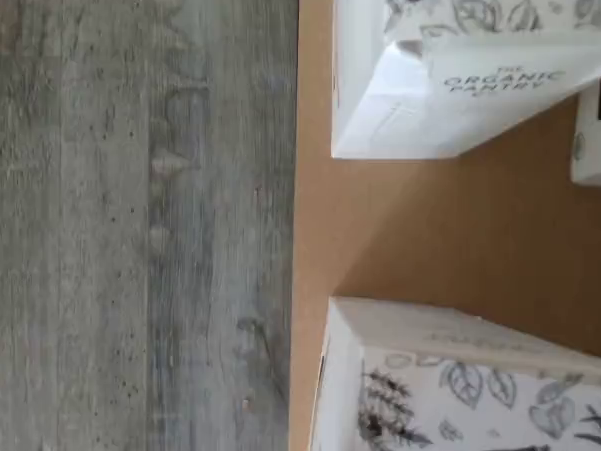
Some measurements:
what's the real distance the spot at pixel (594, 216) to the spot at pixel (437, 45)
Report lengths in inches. 8.7 in.
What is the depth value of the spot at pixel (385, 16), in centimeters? 14.0 cm.
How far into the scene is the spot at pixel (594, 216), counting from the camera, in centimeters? 31.6 cm.
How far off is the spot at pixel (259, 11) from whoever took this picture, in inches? 15.4 in.
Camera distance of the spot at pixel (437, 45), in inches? 5.4 in.
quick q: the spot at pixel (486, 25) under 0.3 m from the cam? Yes.
